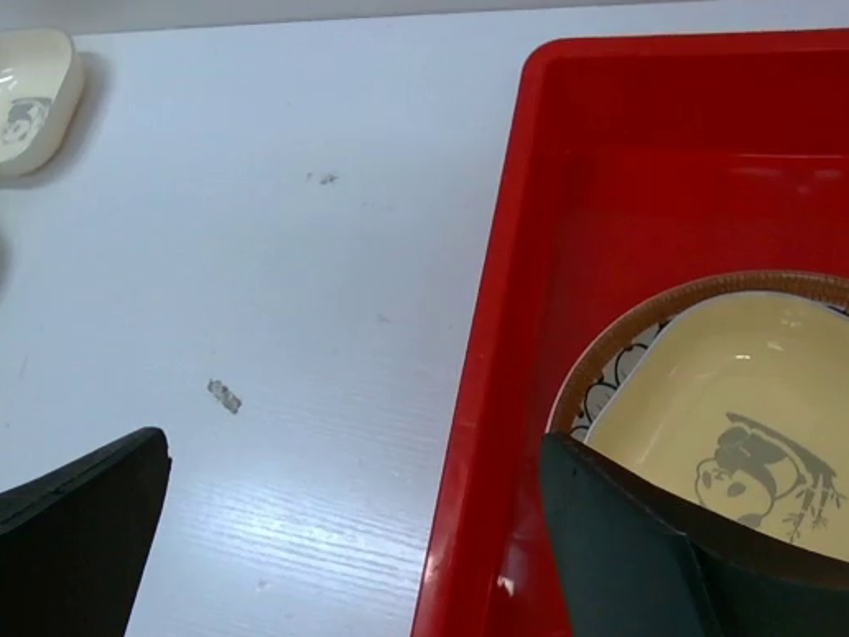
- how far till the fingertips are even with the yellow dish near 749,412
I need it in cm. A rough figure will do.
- approximately 9 cm
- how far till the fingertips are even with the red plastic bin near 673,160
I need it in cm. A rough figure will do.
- approximately 26 cm
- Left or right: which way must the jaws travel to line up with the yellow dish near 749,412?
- right
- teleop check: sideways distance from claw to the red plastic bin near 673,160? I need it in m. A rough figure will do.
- right 0.18 m
